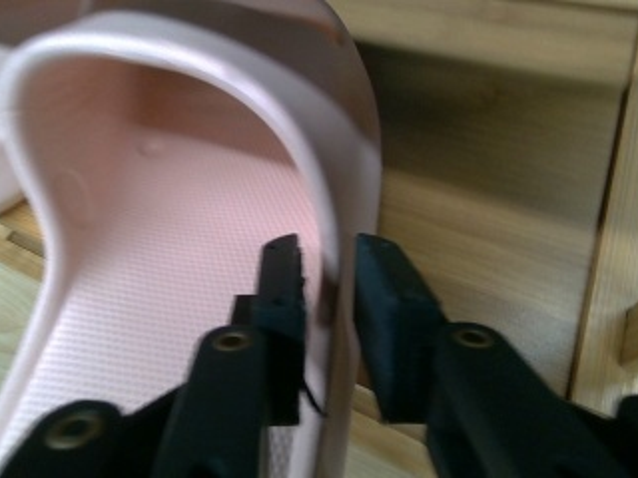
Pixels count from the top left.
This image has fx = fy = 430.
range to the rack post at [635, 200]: 15.9 cm
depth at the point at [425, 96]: 19.6 cm
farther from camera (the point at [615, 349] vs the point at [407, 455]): the point at [407, 455]
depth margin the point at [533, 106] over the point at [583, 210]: 2.6 cm
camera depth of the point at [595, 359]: 13.2 cm
